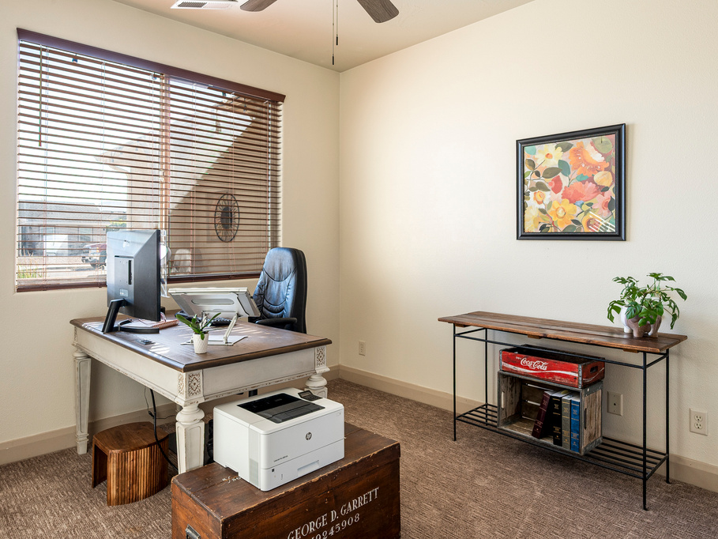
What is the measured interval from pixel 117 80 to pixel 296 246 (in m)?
1.78

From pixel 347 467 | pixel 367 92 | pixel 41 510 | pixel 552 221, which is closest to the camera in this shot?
pixel 347 467

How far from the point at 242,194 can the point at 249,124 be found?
56 cm

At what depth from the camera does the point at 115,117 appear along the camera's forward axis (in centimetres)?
311

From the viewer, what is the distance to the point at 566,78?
116 inches

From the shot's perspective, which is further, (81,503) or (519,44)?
(519,44)

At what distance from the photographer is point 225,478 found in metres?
1.73

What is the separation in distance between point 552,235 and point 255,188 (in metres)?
2.27

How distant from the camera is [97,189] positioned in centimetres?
304

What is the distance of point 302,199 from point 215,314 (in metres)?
1.73

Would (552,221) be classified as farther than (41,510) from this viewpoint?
Yes

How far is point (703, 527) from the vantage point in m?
2.11

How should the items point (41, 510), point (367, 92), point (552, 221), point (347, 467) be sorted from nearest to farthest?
point (347, 467) < point (41, 510) < point (552, 221) < point (367, 92)

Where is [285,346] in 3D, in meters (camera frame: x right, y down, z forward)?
(-0.32, 0.34, 2.10)

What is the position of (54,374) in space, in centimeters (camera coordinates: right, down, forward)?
(-185, 63, 289)

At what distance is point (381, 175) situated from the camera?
4080mm

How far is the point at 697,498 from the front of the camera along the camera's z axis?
237cm

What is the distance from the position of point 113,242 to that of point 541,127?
8.70 feet

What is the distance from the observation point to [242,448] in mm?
1706

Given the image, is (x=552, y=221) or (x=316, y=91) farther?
(x=316, y=91)

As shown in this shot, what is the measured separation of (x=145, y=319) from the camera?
243 cm

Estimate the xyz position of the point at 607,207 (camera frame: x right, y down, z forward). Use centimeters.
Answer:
(142, -36, 277)

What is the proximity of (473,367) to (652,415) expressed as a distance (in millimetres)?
1116
